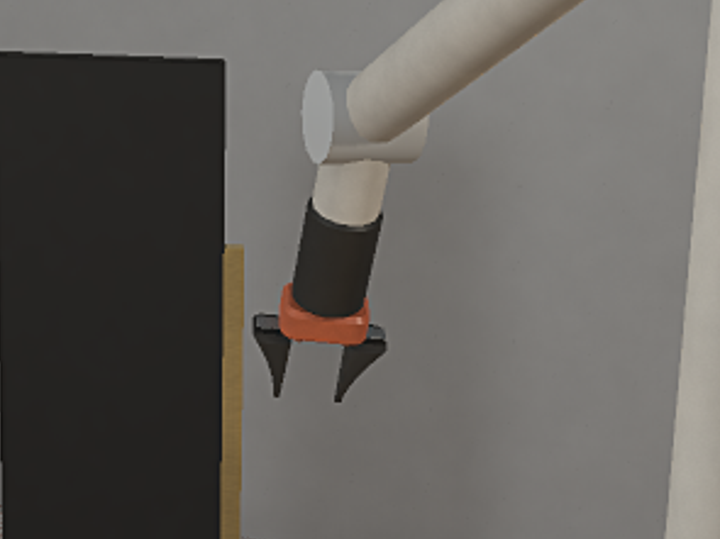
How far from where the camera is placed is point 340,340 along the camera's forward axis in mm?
1142

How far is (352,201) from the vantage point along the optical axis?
107.6 centimetres

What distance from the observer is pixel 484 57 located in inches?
34.76

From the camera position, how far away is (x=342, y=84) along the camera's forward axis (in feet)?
3.402

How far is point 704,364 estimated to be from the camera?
66.1cm

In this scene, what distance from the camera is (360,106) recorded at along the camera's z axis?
1014 millimetres

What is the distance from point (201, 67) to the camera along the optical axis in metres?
2.439

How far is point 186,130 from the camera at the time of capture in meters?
2.455
